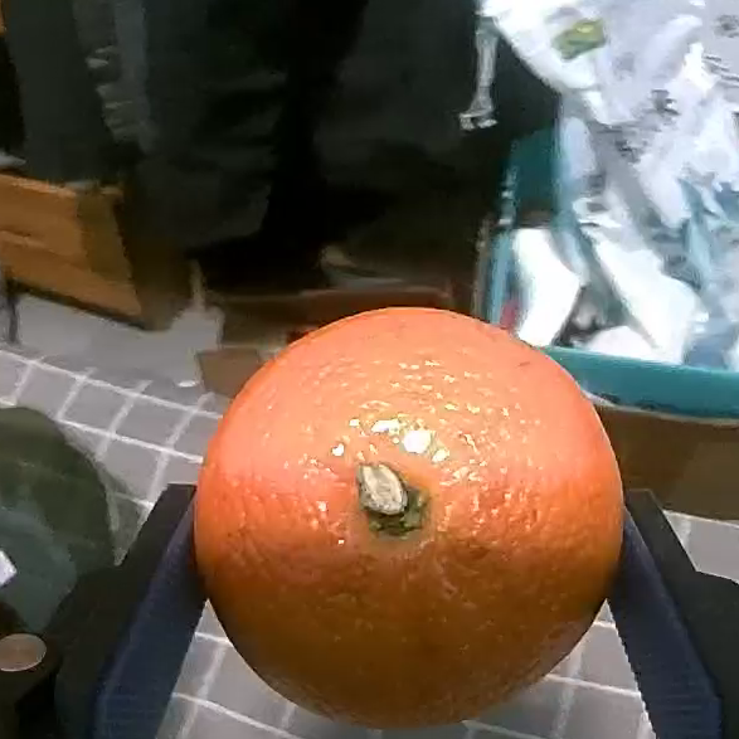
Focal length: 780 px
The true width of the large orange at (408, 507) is 5.7 centimetres.
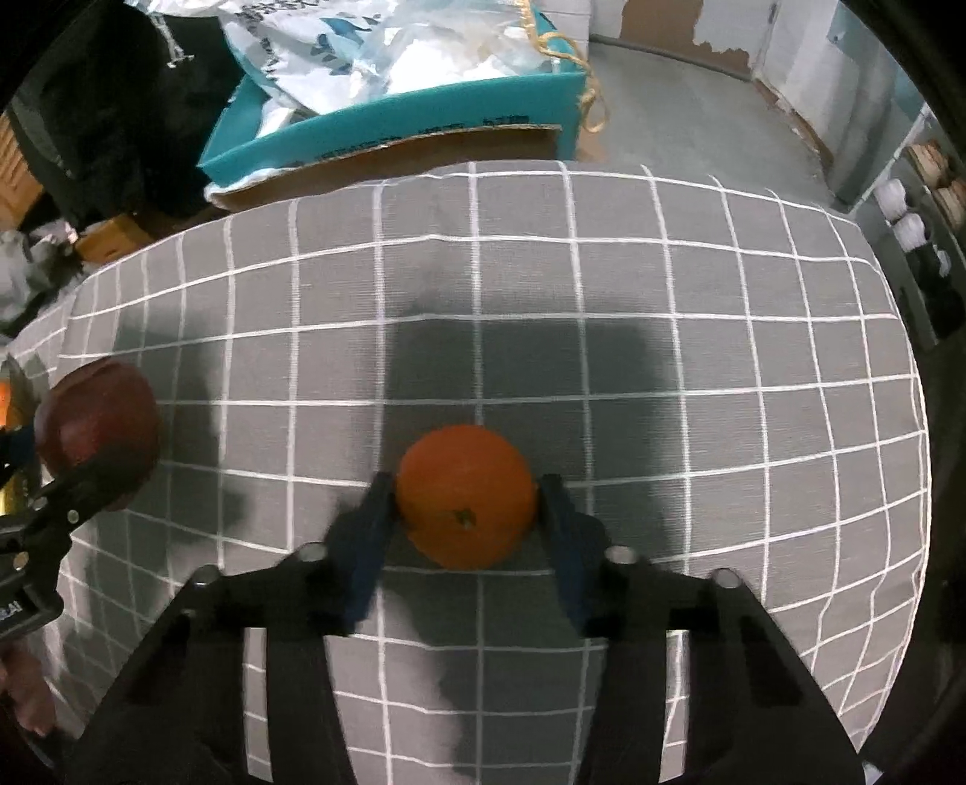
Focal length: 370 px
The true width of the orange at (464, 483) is 3.9 centimetres.
